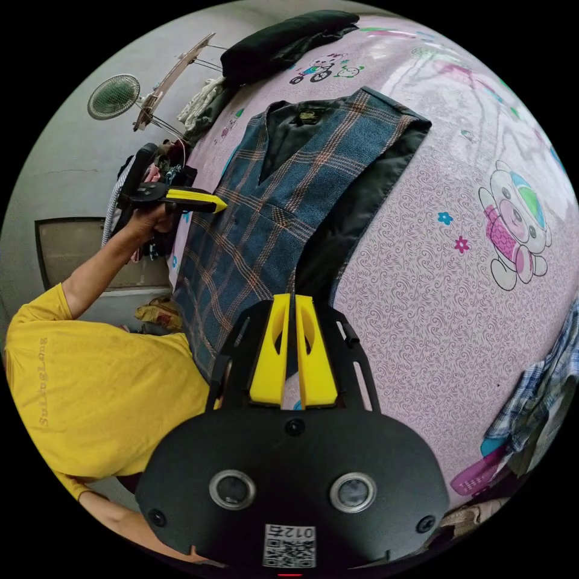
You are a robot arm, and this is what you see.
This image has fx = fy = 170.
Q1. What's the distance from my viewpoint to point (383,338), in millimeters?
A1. I'd estimate 153 millimeters.

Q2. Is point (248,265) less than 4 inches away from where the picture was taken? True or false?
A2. false

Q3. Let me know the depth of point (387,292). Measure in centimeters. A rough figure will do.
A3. Its depth is about 15 centimeters.

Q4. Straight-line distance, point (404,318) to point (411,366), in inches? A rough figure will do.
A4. Around 2 inches, point to point.

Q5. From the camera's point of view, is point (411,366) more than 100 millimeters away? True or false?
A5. true

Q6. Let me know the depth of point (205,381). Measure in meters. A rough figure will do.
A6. Roughly 0.42 meters.

